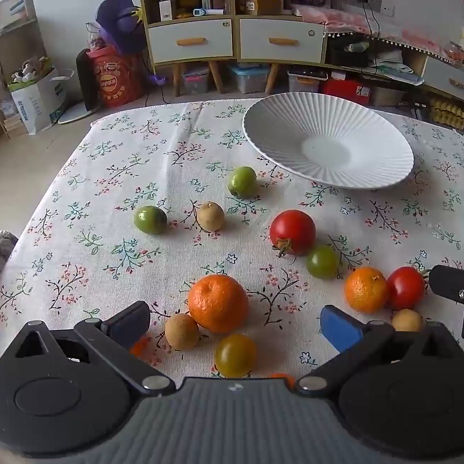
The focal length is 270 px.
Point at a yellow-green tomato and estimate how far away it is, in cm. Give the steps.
Location: (236, 354)
Edges: (214, 355), (257, 355)
Apparent size = 257 - 214 = 43 px
Actual size ≈ 2.8 cm
Distance from the camera = focal length * actual size / apparent size = 270 * 2.8 / 43 = 17.6 cm
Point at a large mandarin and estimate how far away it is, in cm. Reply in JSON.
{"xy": [218, 303], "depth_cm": 17.3}
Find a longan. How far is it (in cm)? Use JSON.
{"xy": [181, 331], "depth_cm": 17.5}
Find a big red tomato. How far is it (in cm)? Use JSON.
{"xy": [292, 232], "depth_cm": 20.9}
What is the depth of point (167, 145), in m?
0.33
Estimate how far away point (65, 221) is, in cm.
26.7
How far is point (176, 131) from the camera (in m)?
0.35
